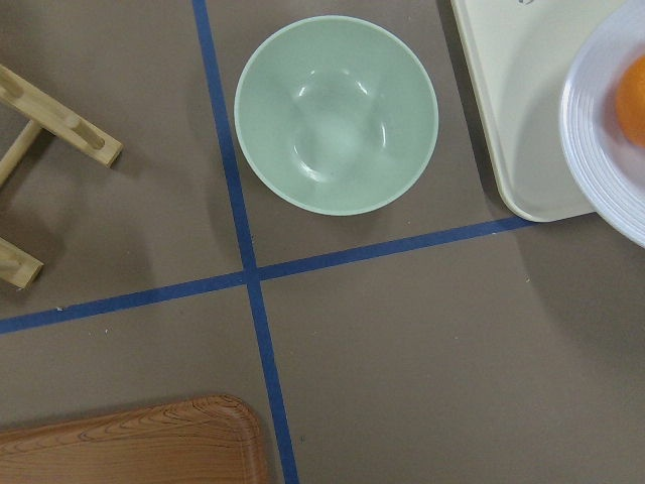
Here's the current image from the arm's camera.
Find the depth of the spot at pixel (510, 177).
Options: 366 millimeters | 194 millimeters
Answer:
366 millimeters
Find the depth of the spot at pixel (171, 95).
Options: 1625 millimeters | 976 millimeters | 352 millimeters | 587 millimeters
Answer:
352 millimeters
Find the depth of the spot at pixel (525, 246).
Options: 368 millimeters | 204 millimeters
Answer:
368 millimeters
